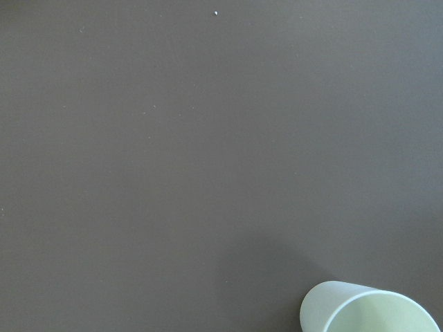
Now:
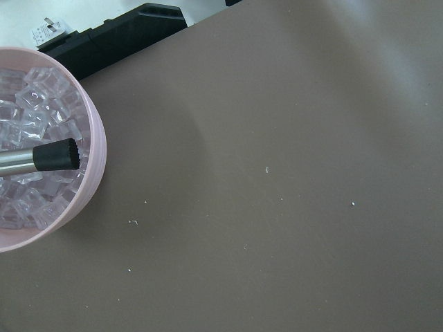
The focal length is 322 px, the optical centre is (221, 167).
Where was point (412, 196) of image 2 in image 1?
[280, 21]
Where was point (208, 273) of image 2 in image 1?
[30, 49]
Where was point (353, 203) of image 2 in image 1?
[216, 13]
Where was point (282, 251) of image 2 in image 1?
[122, 44]
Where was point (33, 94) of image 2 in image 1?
out of view
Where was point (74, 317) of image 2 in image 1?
out of view
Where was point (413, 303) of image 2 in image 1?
[250, 128]
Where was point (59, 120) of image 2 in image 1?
out of view
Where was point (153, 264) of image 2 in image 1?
out of view
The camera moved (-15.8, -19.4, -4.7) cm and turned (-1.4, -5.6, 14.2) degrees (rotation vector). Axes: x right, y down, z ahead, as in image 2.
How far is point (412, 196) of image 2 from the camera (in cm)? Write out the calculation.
In image 1: (280, 21)
Lens distortion: small
With the camera's turn undone = (280, 21) rotated by (1.4, 5.6, -14.2) degrees = (274, -5)
Parallax in y = -5 - 196 = -201 px
Pixels from centre = -5 - 167 = -172 px
Depth = (focal length × move down - pixels from centre × move ahead) / parallax = (322 × (-19.4) - (-172) × (-4.7)) / (-201) = (-6246.8 - 808.4) / (-201) = -7055.2 / (-201) = 35.1 cm
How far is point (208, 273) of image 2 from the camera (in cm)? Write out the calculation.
In image 1: (30, 49)
Lens distortion: small
With the camera's turn undone = (30, 49) rotated by (1.4, 5.6, -14.2) degrees = (46, 91)
Parallax in y = 91 - 273 = -182 px
Pixels from centre = 91 - 167 = -76 px
Depth = (focal length × move down - pixels from centre × move ahead) / parallax = (322 × (-19.4) - (-76) × (-4.7)) / (-182) = (-6246.8 - 357.2) / (-182) = -6604 / (-182) = 36.3 cm
